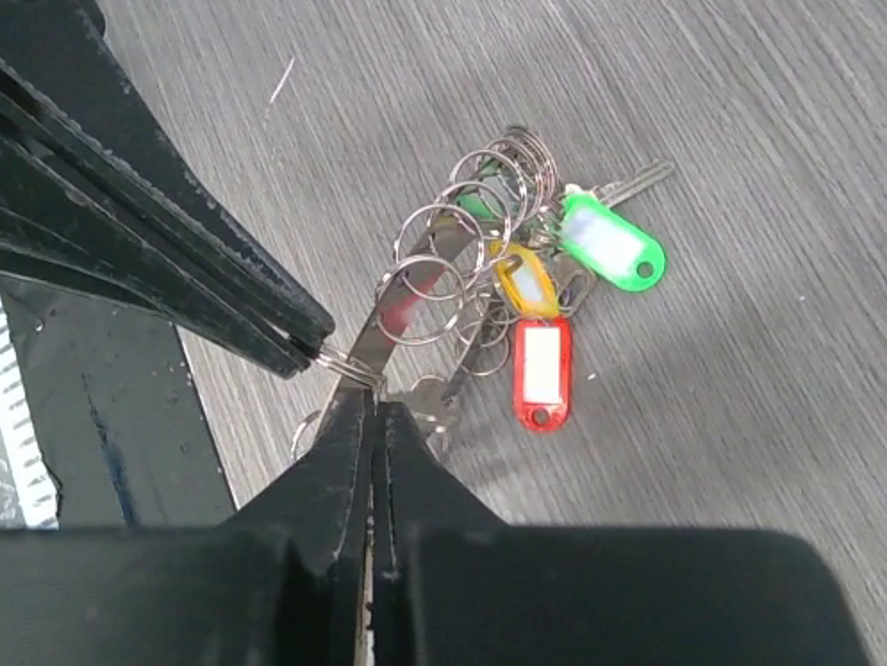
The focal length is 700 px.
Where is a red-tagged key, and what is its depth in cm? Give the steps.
Pixel: (545, 343)
Edges: (514, 375), (570, 375)
Apparent size = 570 - 514 = 56 px
Real size ≈ 2.1 cm
Depth = focal length × real size / apparent size = 700 × 2.1 / 56 = 26.2 cm
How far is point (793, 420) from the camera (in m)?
0.24
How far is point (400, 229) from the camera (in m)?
0.30
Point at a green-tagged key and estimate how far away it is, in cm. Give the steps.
Pixel: (600, 240)
Edges: (592, 269), (625, 221)
Apparent size = √((625 - 592)² + (269 - 221)²) = 58 px
Real size ≈ 2.1 cm
Depth = focal length × real size / apparent size = 700 × 2.1 / 58 = 25.3 cm
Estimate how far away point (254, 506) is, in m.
0.09
